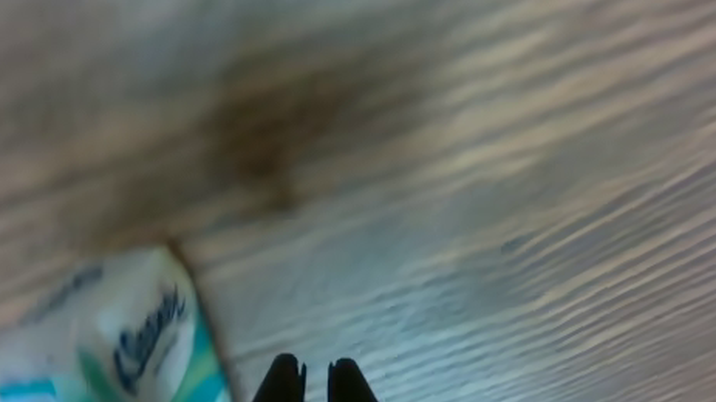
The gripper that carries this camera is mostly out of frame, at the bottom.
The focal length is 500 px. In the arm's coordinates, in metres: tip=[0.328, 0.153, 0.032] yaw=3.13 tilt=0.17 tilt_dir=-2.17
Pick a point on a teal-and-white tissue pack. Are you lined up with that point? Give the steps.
Teal-and-white tissue pack: pixel (124, 331)
Spot straight below the gripper: (318, 290)
Error right in the picture ≈ -0.046 m
Error up in the picture ≈ -0.003 m
Picture right, in the arm's axes = (cos(yaw), sin(yaw)) = (cos(3.13), sin(3.13)) = (-1.000, 0.012)
Picture up, in the arm's axes = (-sin(yaw), cos(yaw)) = (-0.012, -1.000)
Move = error right × picture right + error up × picture up = -0.046 × (-1.000, 0.012) + (-0.003) × (-0.012, -1.000) = (0.046, 0.002) m
Target = tip + move = (0.328, 0.153) + (0.046, 0.002) = (0.374, 0.155) m
Length of the move = √(0.046² + 0.002²) = 0.046 m
Lined up (within 0.02 m)? 0.046 ≥ 0.02, so no
